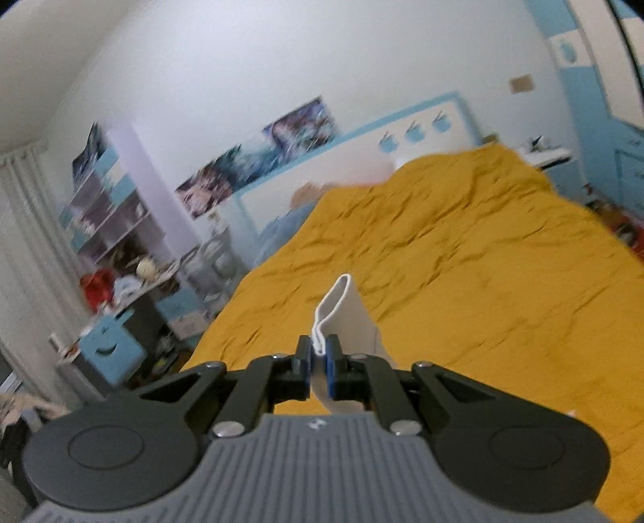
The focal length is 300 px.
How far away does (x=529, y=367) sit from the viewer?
0.42m

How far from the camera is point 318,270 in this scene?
126.2 cm

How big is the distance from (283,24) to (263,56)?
0.24m

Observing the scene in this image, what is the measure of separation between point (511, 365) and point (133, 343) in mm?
2114

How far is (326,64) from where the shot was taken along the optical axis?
1.44 meters

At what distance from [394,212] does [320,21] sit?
1234 mm

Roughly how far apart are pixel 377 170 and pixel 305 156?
17.18 inches

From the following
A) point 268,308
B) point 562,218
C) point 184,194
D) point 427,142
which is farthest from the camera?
point 184,194

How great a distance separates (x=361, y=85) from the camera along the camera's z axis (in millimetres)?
1466

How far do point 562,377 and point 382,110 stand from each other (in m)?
1.59

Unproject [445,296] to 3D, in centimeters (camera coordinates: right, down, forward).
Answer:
(33.2, 6.4, 72.9)

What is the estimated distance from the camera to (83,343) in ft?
4.97

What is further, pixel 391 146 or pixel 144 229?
pixel 144 229

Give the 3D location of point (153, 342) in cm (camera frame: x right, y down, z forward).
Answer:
(-147.2, 63.7, 240.5)

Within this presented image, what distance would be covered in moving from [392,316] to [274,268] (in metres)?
0.69

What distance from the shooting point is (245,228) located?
2.09 meters

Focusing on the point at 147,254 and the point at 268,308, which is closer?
the point at 268,308

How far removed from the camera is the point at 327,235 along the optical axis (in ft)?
4.45

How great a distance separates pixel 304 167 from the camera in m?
1.75

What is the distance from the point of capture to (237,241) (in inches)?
84.98

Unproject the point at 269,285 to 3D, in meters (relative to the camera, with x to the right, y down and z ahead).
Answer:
(-0.201, 0.057, 1.269)

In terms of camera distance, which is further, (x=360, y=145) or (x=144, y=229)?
(x=144, y=229)

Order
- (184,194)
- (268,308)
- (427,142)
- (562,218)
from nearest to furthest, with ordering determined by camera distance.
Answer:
(562,218)
(268,308)
(427,142)
(184,194)
